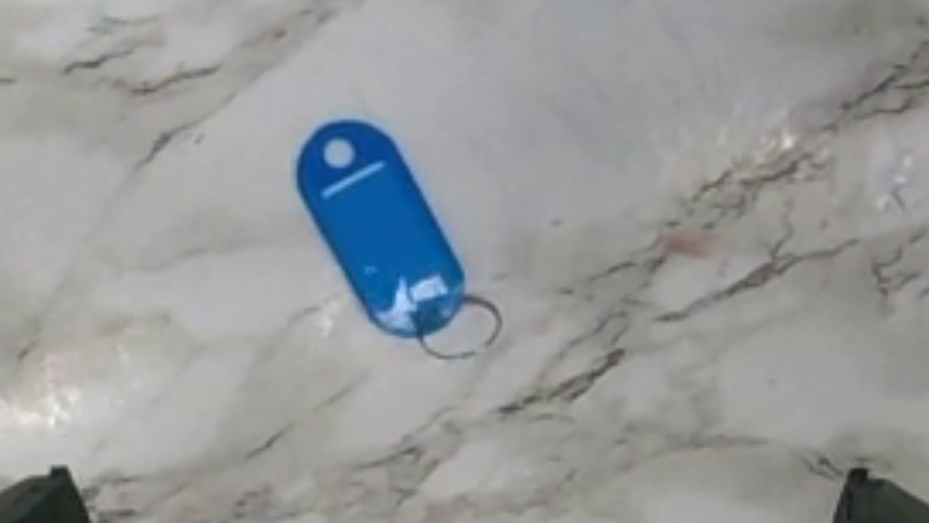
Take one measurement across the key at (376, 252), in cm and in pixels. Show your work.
Actual size: about 2.3 cm
Edges: (343, 273), (436, 215)
Apparent size = sqrt((436 - 343)^2 + (273 - 215)^2) = 110 px
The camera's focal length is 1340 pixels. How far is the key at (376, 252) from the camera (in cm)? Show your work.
Distance from the camera = focal length * actual size / apparent size = 1340 * 2.3 / 110 = 28.0 cm
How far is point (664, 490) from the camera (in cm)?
31.2
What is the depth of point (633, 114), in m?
0.28
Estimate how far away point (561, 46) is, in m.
0.28
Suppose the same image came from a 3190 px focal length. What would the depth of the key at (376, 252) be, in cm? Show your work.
Distance from the camera = focal length * actual size / apparent size = 3190 * 2.3 / 110 = 66.7 cm
